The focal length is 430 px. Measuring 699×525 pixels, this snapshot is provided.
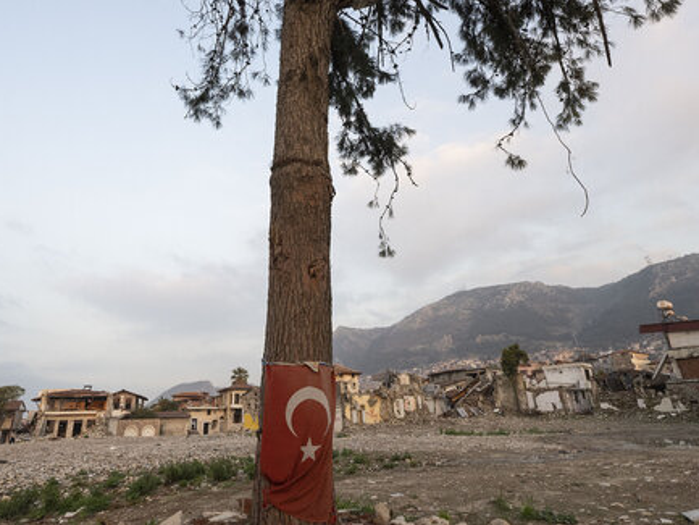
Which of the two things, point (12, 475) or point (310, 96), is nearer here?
point (310, 96)

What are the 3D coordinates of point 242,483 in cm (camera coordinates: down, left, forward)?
(361, 178, 685)

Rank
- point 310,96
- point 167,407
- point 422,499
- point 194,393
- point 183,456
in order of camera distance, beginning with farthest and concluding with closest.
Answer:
point 194,393 → point 167,407 → point 183,456 → point 422,499 → point 310,96

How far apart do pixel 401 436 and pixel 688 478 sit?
11.7m

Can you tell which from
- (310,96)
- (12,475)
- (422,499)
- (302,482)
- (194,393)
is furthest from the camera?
(194,393)

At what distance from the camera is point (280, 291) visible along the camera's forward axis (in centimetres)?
313

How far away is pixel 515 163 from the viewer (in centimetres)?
661

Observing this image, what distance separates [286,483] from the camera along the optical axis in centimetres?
277

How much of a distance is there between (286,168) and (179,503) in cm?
512

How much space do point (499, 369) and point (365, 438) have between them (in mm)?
23837

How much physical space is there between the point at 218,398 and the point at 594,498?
46.3m

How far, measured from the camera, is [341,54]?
6604mm

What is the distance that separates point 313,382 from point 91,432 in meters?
37.2

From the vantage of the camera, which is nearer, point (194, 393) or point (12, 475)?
point (12, 475)

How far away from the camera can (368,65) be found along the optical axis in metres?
7.02

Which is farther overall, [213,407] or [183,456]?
[213,407]

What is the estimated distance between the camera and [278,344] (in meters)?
3.05

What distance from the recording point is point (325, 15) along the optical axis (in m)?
4.13

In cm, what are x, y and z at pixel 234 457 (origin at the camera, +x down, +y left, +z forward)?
(492, 295, 1056)

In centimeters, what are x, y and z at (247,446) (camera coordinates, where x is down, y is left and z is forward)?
(642, 363, 1467)

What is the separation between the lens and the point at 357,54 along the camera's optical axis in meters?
6.78

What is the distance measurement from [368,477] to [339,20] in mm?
7381

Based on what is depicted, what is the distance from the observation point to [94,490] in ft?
22.6
